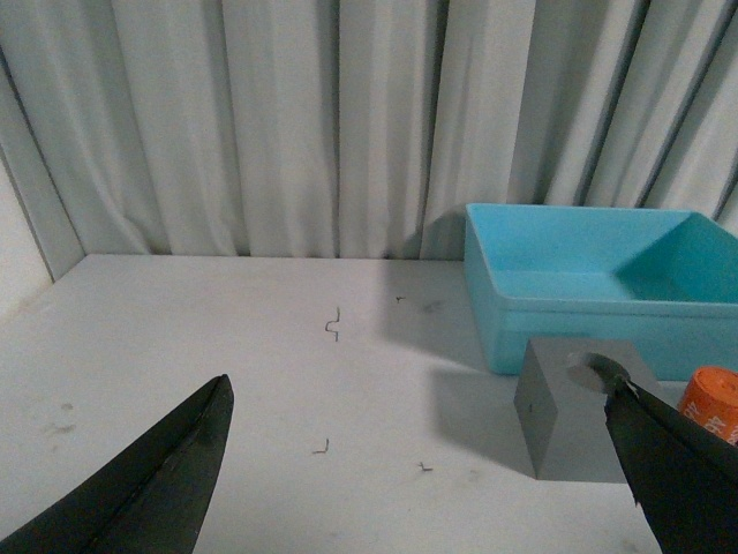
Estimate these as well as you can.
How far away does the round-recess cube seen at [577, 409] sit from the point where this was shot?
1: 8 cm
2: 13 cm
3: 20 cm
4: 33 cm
4
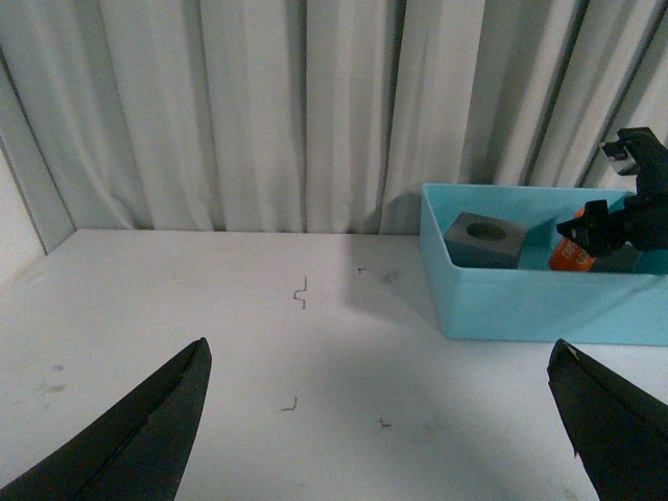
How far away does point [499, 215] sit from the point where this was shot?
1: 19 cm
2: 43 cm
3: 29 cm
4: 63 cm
4
